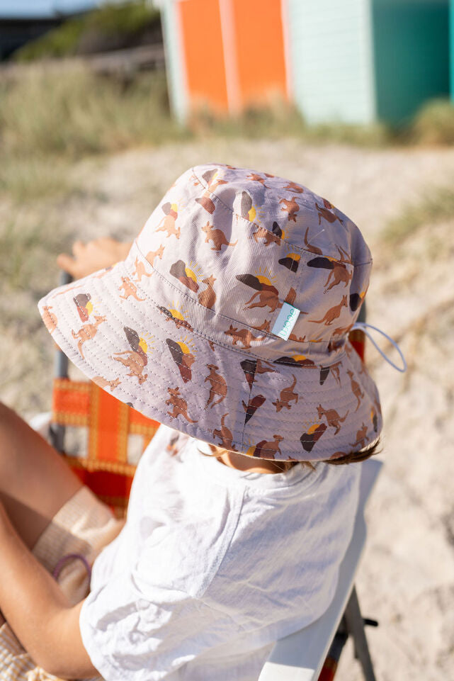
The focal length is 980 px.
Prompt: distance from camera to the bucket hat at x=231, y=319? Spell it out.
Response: seventy-seven centimetres

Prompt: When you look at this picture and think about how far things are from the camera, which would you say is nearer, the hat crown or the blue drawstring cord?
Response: the hat crown

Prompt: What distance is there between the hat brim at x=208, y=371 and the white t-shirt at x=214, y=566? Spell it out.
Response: fifteen centimetres

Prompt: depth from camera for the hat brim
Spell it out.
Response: seventy-eight centimetres

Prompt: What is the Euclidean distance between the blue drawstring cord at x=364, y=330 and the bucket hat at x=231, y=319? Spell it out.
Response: twenty-two centimetres

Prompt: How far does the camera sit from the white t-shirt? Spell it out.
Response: seventy-six centimetres

